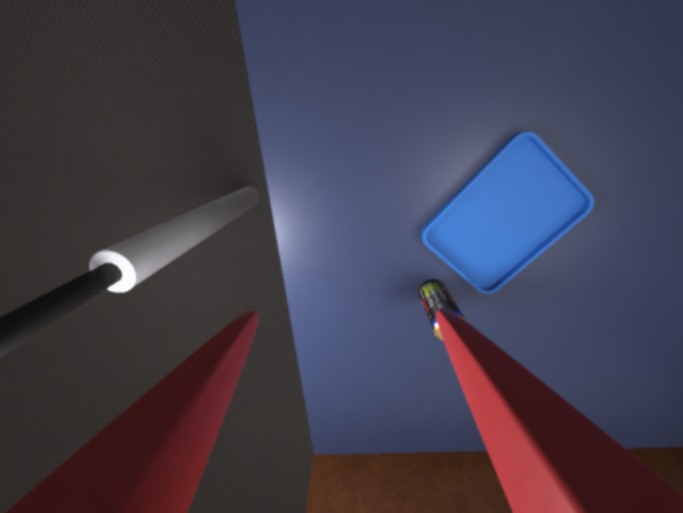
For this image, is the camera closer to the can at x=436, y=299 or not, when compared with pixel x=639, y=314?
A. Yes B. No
A.

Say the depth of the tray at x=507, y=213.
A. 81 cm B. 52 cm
B.

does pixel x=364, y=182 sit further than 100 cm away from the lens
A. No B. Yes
A.

